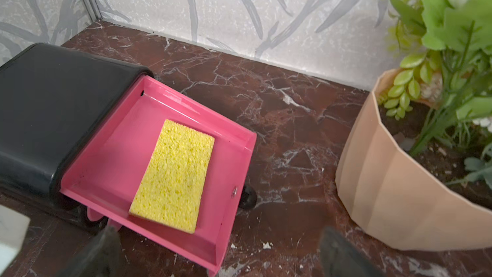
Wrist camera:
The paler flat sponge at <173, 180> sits 19.1 centimetres from the gripper's fingertips.
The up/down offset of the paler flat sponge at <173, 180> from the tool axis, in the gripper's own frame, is 10.8 centimetres down.
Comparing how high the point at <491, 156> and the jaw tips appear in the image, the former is higher.
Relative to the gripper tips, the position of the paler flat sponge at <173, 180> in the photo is higher.
